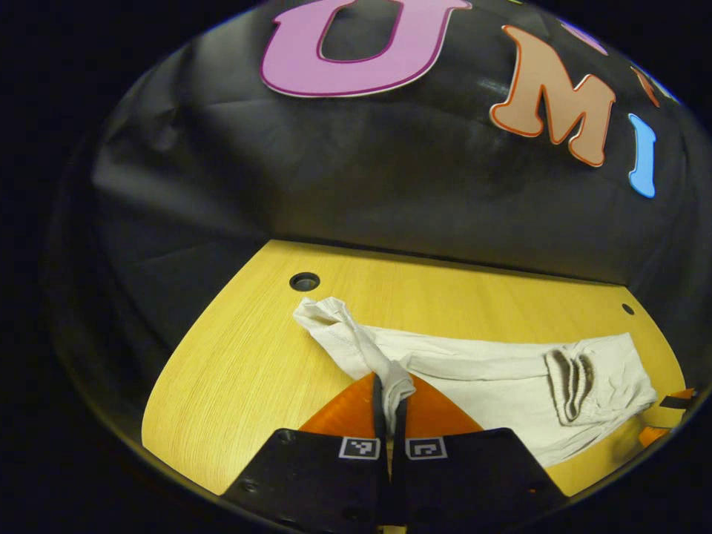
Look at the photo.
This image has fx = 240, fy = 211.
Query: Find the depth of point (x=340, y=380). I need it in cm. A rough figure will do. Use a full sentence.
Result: The distance from the camera to point (x=340, y=380) is 24 cm.
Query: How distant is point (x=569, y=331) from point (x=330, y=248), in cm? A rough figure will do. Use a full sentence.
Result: Going straight from point (x=330, y=248) to point (x=569, y=331) covers 52 cm.
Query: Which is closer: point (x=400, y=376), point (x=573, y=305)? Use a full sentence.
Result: Between point (x=400, y=376) and point (x=573, y=305), the one that comes first in depth is point (x=400, y=376).
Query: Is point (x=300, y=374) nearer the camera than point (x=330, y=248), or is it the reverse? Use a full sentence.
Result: Measured from the camera, the closer of point (x=300, y=374) and point (x=330, y=248) is point (x=300, y=374).
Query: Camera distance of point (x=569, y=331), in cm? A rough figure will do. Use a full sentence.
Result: The camera's distance to point (x=569, y=331) comes out to 28 cm.
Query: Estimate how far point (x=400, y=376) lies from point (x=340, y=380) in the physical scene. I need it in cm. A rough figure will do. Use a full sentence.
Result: Between point (x=340, y=380) and point (x=400, y=376), the distance is 14 cm.
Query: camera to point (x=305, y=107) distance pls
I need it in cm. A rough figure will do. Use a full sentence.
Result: The scene depth at point (x=305, y=107) is 27 cm.
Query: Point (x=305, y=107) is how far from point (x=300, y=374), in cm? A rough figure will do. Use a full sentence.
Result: The distance from point (x=300, y=374) to point (x=305, y=107) is 40 cm.
